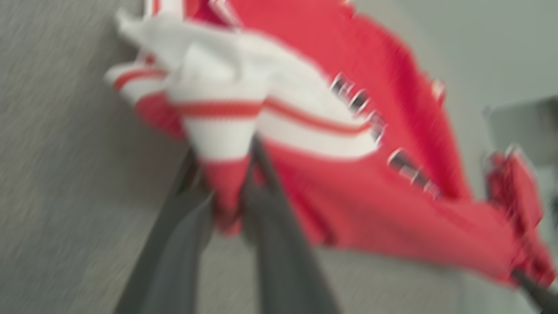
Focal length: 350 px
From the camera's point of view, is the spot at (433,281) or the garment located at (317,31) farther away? The spot at (433,281), by depth.
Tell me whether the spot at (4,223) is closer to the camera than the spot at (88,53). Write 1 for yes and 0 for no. 1
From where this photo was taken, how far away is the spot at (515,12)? Somewhere near 90.3 centimetres.
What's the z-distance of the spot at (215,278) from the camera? Around 18.9 centimetres.
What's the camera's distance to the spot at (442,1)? The camera is 87.3 centimetres from the spot at (442,1).
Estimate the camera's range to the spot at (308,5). Somewhere near 27.1 centimetres.
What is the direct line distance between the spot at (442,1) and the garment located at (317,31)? Around 75.5 centimetres.
